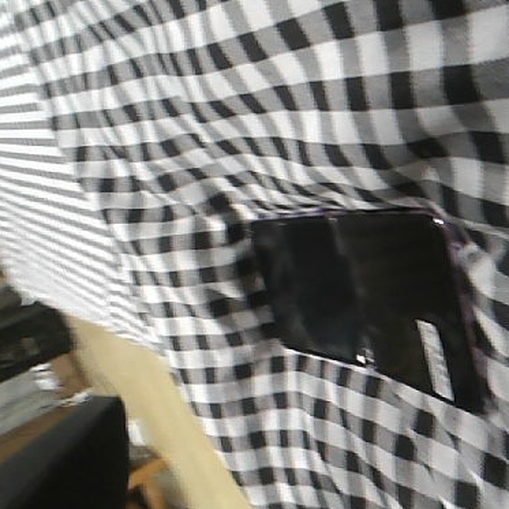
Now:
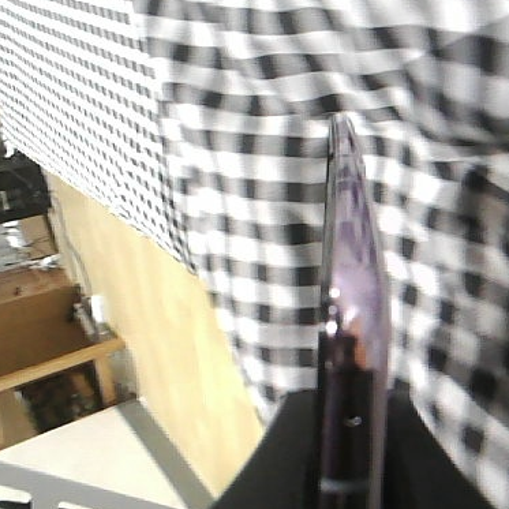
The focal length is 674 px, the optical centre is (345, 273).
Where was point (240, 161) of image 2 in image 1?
[164, 259]
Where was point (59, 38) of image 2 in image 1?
[40, 190]
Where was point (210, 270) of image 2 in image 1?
[166, 353]
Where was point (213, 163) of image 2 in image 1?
[144, 264]
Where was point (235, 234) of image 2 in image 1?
[174, 317]
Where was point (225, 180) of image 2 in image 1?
[156, 275]
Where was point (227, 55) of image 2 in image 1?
[137, 180]
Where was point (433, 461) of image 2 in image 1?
on the gripper
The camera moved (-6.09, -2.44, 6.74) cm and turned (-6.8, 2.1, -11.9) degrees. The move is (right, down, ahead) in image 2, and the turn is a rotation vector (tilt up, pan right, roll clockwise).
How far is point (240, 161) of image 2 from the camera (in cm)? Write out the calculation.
In image 1: (164, 259)
Lens distortion: small
With the camera's turn undone = (164, 259) rotated by (6.8, -2.1, 11.9) degrees = (150, 138)
Parallax in x = 150 - 240 = -90 px
Pixels from centre = 150 - 345 = -195 px
Depth = (focal length * move right - pixels from centre * move ahead) / parallax = (674 * (-6.09) - (-195) * 6.74) / (-90) = (-4104.66 - (-1314.3)) / (-90) = -2790.36 / (-90) = 31.0 cm
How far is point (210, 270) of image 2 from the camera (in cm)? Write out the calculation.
In image 1: (166, 353)
Lens distortion: small
With the camera's turn undone = (166, 353) rotated by (6.8, -2.1, 11.9) degrees = (136, 232)
Parallax in x = 136 - 210 = -74 px
Pixels from centre = 136 - 345 = -209 px
Depth = (focal length * move right - pixels from centre * move ahead) / parallax = (674 * (-6.09) - (-209) * 6.74) / (-74) = (-4104.66 - (-1408.66)) / (-74) = -2696 / (-74) = 36.4 cm
